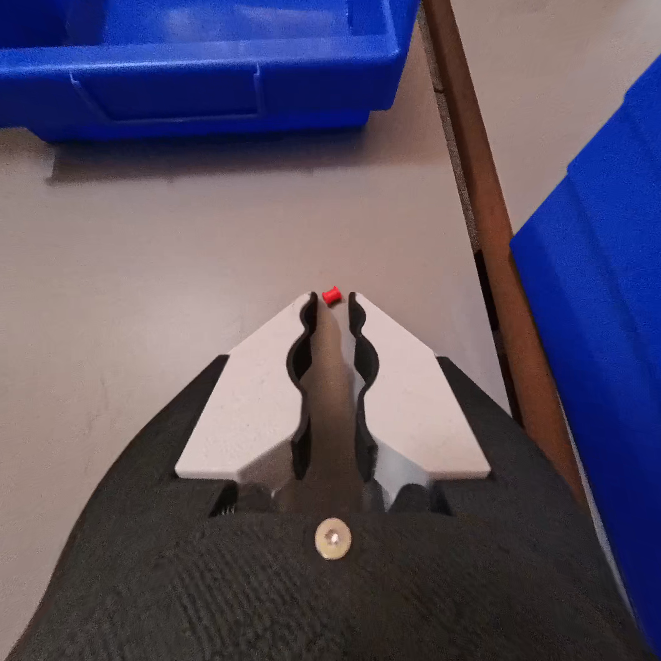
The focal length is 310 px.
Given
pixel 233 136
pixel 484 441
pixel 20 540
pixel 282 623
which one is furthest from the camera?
pixel 233 136

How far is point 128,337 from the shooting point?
0.491 ft

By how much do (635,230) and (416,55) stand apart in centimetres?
18.7

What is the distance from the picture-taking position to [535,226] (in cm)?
14.0

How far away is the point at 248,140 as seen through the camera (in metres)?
0.179

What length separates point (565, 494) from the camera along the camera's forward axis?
0.198 ft

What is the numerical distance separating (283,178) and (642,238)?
157mm

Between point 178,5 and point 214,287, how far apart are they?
205mm

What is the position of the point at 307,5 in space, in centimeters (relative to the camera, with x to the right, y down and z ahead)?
(-1.6, -22.0, 20.3)

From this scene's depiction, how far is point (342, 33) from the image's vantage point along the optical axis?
7.77 inches

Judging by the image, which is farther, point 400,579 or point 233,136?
point 233,136

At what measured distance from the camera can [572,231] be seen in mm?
119

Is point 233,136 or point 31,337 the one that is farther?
point 233,136

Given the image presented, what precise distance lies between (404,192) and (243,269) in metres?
0.099

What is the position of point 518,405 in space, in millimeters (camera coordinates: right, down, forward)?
(89, 35, 148)

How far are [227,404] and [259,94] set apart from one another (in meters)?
0.140

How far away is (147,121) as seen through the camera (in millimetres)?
147

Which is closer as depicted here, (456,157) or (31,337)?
(31,337)

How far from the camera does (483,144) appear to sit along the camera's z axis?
0.184 metres

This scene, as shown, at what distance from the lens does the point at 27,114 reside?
0.471ft

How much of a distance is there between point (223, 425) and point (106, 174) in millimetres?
179

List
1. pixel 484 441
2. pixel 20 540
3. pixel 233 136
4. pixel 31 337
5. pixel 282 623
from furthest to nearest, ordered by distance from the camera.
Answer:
pixel 233 136 → pixel 31 337 → pixel 20 540 → pixel 484 441 → pixel 282 623

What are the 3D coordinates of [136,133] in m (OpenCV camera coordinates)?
(-0.107, -0.109, 0.168)
